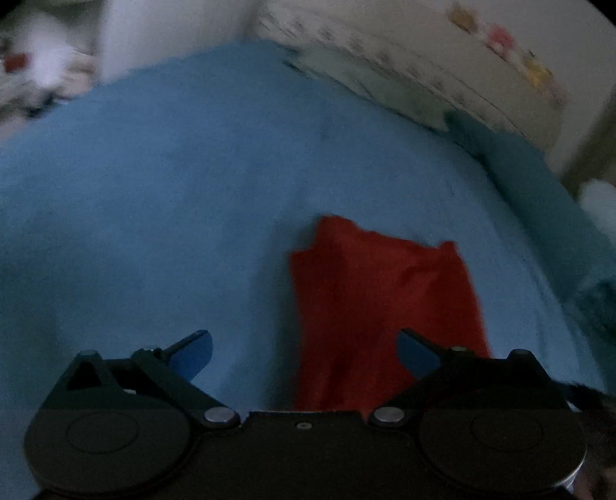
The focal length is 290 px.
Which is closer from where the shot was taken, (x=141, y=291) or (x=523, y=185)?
(x=141, y=291)

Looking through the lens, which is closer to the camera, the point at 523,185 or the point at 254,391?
the point at 254,391

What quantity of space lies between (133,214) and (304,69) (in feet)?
3.09

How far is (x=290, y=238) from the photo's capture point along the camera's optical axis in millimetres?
312

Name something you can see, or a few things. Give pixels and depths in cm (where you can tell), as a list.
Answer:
- blue bedspread (173, 215): 27.1 cm
- small red garment (381, 308)
- teal bolster (539, 200): 65.1 cm
- cream headboard (425, 61): 110.2 cm

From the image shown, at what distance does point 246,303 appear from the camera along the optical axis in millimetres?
245

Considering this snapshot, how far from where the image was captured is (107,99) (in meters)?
0.35

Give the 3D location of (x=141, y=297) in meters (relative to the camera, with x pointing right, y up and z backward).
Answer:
(-0.134, -0.024, -0.208)

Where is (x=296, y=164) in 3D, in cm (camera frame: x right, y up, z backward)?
(-1.2, 15.6, -41.5)

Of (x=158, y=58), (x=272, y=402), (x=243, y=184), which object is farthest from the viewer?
(x=158, y=58)

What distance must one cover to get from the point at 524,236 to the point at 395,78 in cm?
83.8

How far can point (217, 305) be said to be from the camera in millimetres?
232

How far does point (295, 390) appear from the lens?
0.21 m

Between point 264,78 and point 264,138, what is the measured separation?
0.39m

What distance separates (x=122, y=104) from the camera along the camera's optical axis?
1.165 ft

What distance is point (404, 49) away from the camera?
1083mm

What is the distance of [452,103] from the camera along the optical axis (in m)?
1.22

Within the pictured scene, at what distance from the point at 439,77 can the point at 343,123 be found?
3.419 ft
